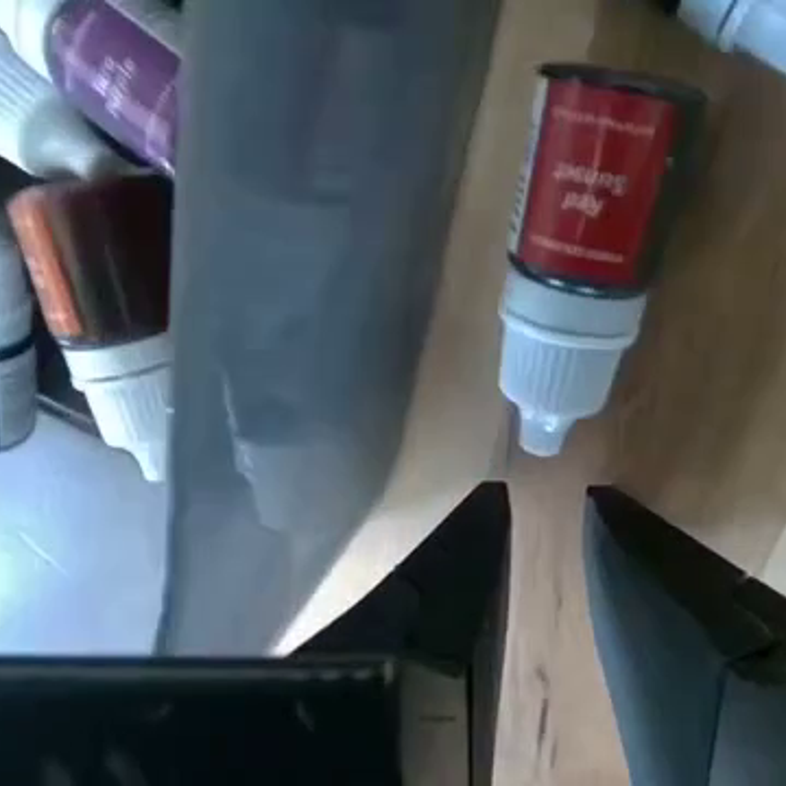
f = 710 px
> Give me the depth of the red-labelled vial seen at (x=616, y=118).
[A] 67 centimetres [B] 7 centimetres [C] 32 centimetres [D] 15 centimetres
B
